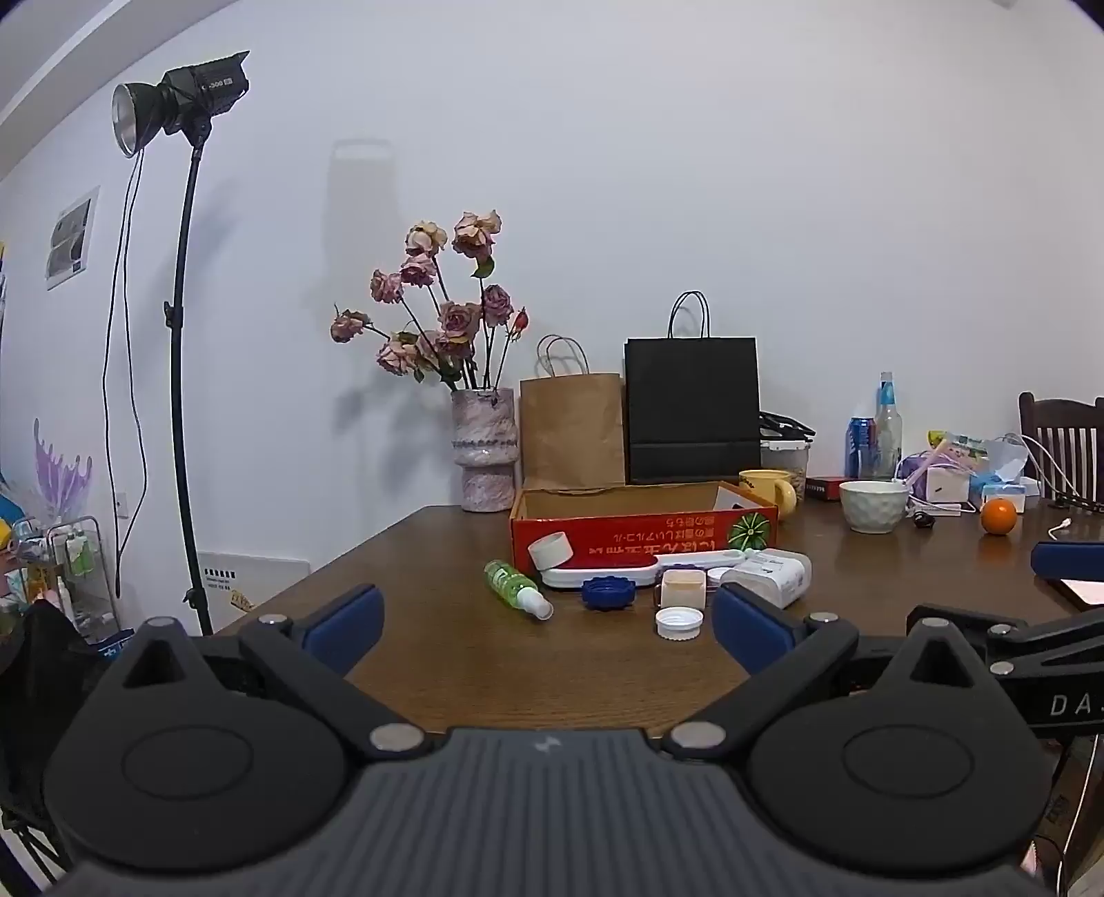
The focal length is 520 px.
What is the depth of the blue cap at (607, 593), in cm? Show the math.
Real size ≈ 5.2 cm
Edge pixels: (582, 593), (634, 593)
Size in the image = 634 - 582 = 52 px
Depth = focal length × real size / size in the image = 520 × 5.2 / 52 = 52.0 cm
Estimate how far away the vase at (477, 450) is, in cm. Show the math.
Real size ≈ 12.5 cm
Edge pixels: (454, 452), (518, 448)
Size in the image = √((518 - 454)² + (452 - 448)²) = 64 px
Depth = focal length × real size / size in the image = 520 × 12.5 / 64 = 101.6 cm
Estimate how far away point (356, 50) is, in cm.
103.3
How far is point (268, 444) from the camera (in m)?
1.173
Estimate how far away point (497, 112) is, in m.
1.023
